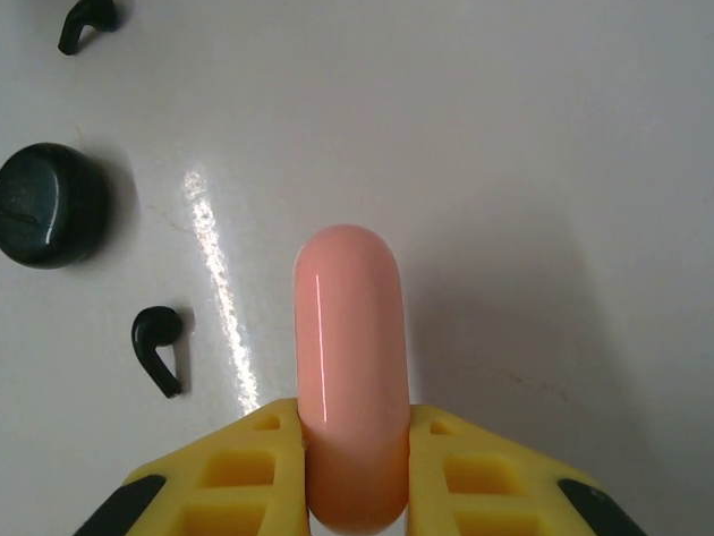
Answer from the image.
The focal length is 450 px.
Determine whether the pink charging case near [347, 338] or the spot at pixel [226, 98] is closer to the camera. pink charging case near [347, 338]
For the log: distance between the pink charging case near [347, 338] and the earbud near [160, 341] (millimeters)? 106
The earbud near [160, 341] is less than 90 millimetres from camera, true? no
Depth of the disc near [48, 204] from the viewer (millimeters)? 161
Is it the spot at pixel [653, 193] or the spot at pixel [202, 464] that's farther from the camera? spot at pixel [653, 193]
